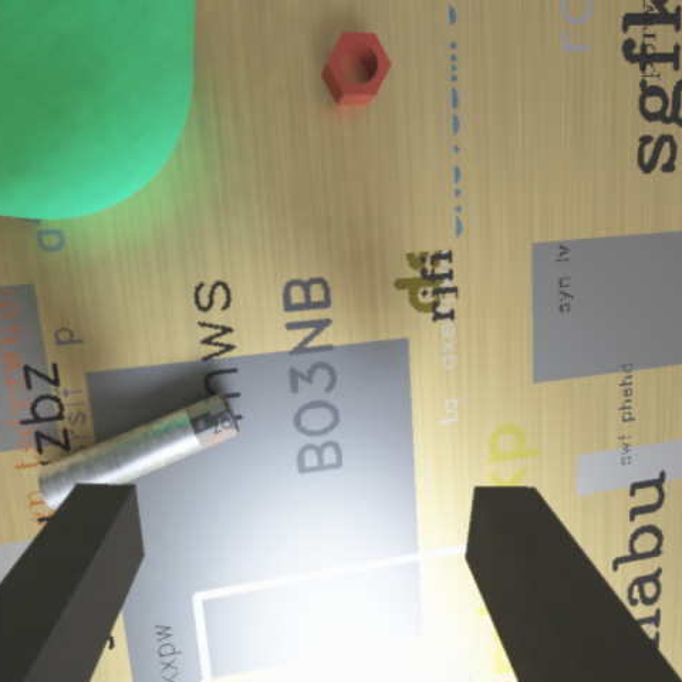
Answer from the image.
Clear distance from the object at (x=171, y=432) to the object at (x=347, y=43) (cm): 7.2 cm
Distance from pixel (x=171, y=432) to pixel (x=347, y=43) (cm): 9.4 cm
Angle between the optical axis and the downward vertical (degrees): 16 deg
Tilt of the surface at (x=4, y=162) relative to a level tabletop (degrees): 86 deg
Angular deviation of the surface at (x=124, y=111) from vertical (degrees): 4 deg
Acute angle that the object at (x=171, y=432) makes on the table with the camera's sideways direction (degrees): 20 deg
